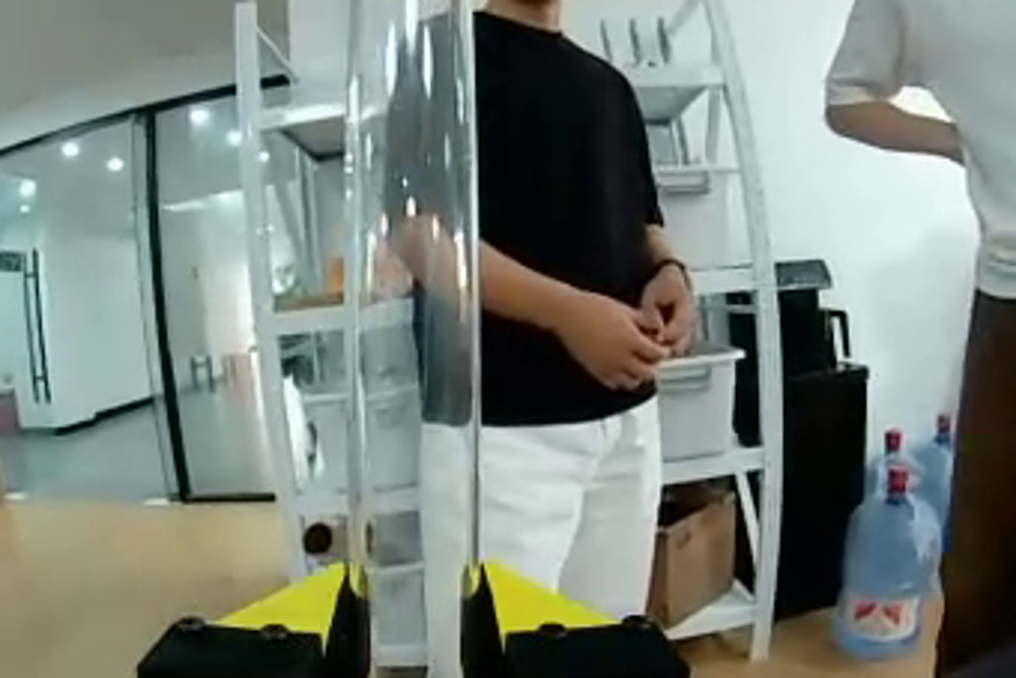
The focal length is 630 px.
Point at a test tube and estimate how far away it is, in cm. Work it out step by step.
Position in the image: (407, 79)
Edge pixels: (351, 418), (476, 418)
Size in the image = 476 − 351 = 125 px
Real size ≈ 1.9 cm
Depth = focal length × real size ÷ size in the image = 630 × 1.9 ÷ 125 = 9.6 cm
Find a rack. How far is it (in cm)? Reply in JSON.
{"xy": [694, 180], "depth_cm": 125.7}
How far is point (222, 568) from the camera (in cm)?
236.7
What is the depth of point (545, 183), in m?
0.834
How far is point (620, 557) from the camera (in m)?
0.903
